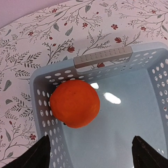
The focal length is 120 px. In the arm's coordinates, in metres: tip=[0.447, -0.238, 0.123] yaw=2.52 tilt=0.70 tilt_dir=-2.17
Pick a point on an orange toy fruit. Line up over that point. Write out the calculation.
Orange toy fruit: at (74, 103)
Spot straight below the gripper: (93, 127)
Offset right in the image ~ -0.022 m
Offset up in the image ~ 0.039 m
Image right, in the arm's axes = (cos(yaw), sin(yaw)) = (cos(2.52), sin(2.52)) = (-0.813, 0.582)
Image up, in the arm's axes = (-sin(yaw), cos(yaw)) = (-0.582, -0.813)
Move = offset right * image right + offset up * image up = -0.022 * (-0.813, 0.582) + 0.039 * (-0.582, -0.813) = (-0.005, -0.045) m
Target = tip + move = (0.447, -0.238) + (-0.005, -0.045) = (0.442, -0.283) m
Length of the move = sqrt((-0.005)**2 + (-0.045)**2) = 0.045 m
Lined up already (within 0.02 m)? 0.045 >= 0.02, so no
